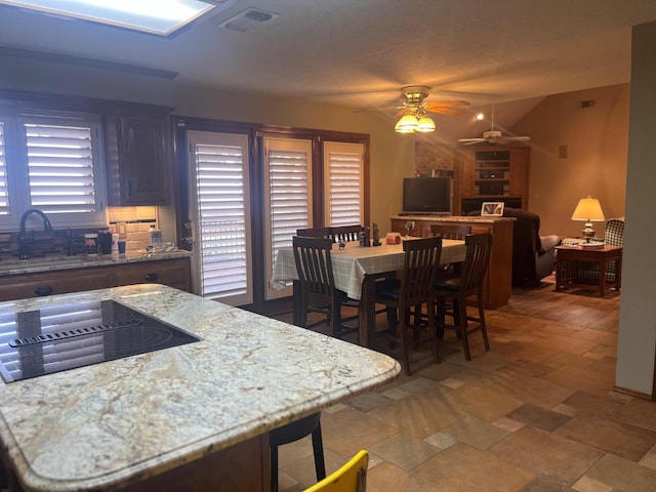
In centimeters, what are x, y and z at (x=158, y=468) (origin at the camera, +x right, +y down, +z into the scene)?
(-29, 39, 85)

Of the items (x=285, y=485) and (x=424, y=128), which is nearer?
(x=285, y=485)

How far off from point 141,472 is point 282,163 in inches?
188

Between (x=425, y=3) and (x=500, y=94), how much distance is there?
9.86 feet

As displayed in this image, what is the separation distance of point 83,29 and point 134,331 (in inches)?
92.4

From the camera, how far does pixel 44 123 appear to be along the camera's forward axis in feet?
12.4

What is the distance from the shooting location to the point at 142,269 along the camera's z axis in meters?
3.82

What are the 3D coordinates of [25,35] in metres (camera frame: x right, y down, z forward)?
(-1.98, -1.38, 3.20)

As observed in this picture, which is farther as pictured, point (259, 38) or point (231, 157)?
point (231, 157)

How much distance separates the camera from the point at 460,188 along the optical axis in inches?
391

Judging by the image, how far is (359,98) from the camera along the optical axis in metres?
5.43

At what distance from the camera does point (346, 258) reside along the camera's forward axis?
3.72 m

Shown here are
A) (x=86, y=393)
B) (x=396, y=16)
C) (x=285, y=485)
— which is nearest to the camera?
(x=86, y=393)

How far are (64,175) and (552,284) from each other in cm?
629

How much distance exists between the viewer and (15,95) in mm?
3520

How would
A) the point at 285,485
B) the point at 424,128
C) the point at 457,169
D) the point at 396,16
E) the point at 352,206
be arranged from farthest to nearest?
the point at 457,169 → the point at 352,206 → the point at 424,128 → the point at 396,16 → the point at 285,485

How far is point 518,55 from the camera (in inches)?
148

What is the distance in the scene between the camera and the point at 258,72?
4.17 meters

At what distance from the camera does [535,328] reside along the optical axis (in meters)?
4.84

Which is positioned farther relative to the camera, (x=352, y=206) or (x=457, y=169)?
(x=457, y=169)

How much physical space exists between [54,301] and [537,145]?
32.5 feet

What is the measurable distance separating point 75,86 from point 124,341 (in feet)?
9.91

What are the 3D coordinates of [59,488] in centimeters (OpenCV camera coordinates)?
(-43, 39, 78)
